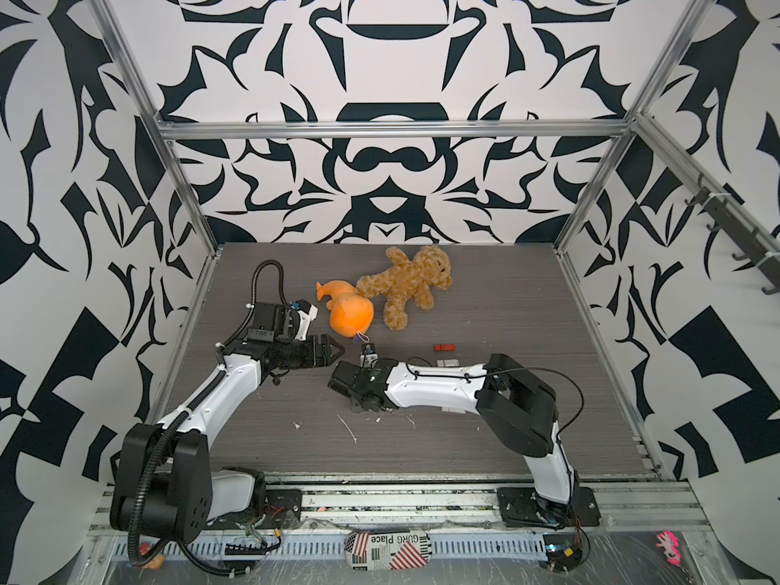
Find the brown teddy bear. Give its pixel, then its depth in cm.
(416, 276), 106.1 cm
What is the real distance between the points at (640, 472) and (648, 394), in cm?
19.8
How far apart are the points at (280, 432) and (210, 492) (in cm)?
41.9
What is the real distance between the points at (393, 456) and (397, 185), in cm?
73.5
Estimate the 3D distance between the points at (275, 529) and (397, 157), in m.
0.92
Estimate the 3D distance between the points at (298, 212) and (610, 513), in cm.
107.6
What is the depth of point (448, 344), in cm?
99.3
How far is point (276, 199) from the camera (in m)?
1.13
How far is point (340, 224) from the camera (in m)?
1.21
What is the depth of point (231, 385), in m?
0.54
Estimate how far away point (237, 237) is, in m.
1.23
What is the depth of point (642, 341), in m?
0.92
